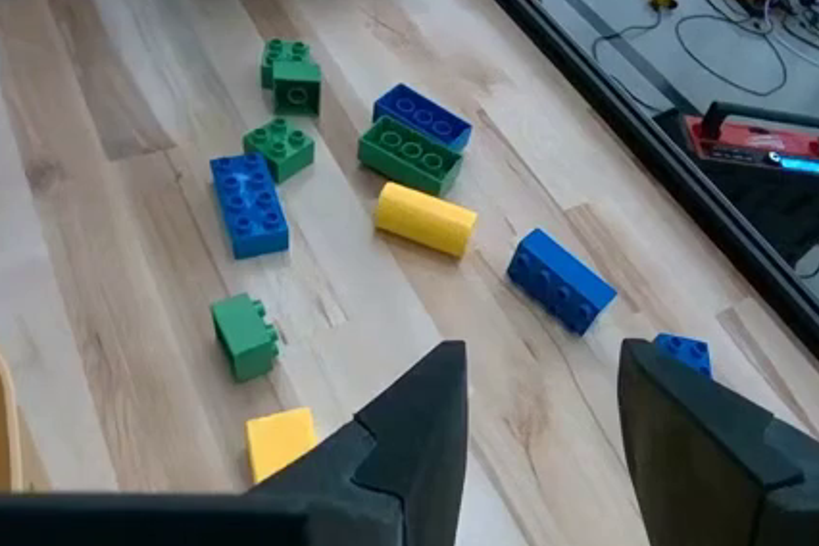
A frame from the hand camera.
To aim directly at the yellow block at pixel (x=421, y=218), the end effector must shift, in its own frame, down.
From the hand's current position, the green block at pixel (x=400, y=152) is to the left.
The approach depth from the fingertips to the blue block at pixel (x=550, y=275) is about 25.3 cm.
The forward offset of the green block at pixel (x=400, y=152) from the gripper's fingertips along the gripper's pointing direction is 32.6 cm.
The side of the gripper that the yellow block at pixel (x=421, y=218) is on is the left.
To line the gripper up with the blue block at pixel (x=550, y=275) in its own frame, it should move 3.2 cm to the right and 8.4 cm down.
